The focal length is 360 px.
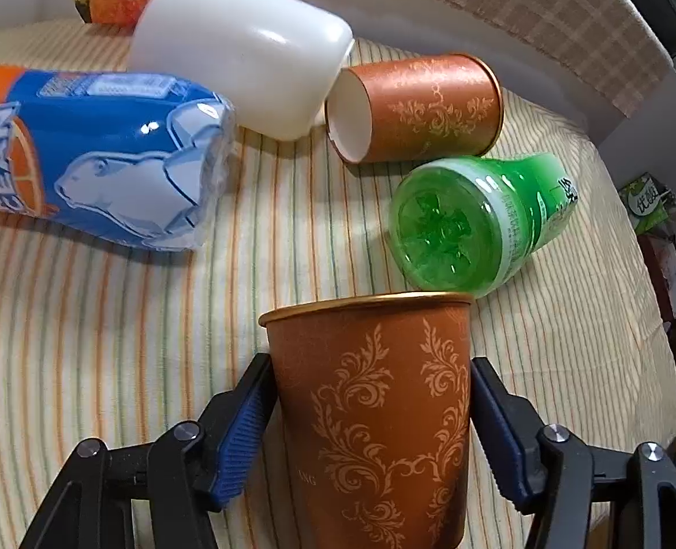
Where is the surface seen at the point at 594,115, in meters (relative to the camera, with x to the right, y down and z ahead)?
(0.376, -0.239, 0.388)

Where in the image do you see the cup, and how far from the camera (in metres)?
(378, 426), 0.081 metres

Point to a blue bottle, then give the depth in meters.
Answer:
(84, 155), 0.085 meters

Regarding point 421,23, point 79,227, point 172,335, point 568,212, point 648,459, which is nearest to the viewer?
point 648,459

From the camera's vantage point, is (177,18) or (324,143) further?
(324,143)

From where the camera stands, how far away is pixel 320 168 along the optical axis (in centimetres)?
18.5

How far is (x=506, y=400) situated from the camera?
0.08m

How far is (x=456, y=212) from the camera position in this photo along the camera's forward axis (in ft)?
0.46

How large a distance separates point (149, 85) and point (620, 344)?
0.36m

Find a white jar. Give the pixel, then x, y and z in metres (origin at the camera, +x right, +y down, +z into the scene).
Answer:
(246,54), at (-0.040, -0.092, 0.125)

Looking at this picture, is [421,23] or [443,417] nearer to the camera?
[443,417]

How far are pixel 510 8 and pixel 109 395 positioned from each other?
15.98 inches

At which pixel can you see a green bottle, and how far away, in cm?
(474, 221), 13.2 cm

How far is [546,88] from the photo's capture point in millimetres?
339

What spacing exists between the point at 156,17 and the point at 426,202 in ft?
0.49

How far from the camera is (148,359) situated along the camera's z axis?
12.1 cm

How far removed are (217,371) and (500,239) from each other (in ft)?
0.40

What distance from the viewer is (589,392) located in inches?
7.89

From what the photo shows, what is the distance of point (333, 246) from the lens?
17.0 centimetres

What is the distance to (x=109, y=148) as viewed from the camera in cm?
8.6

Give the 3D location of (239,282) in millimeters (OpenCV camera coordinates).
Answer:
(-42, 3, 147)
